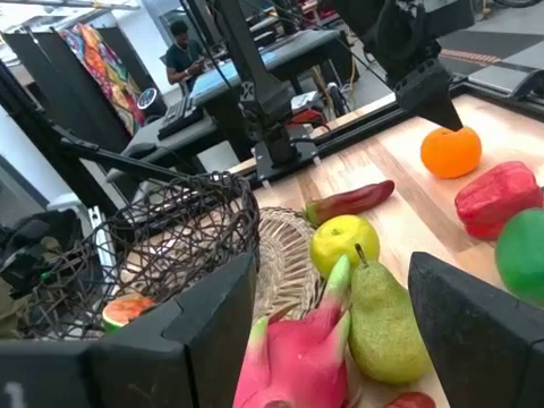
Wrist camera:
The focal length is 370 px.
Operator: From the camera's angle, does the pear @ [389, 351] head right if it's pushed away from the pink dragonfruit @ [292, 377]?
Robot: Yes
Operator: In 'from the camera, the red pepper @ [504, 192] is on the ___ of the pink dragonfruit @ [292, 377]', which option is incorrect, left or right?
Robot: Left
Operator: Two claims: the red pepper @ [504, 192] is to the left of the pear @ [389, 351], or the red pepper @ [504, 192] is to the right of the pear @ [389, 351], from the camera's view. Which direction appears in the true claim: right or left?
Robot: Right
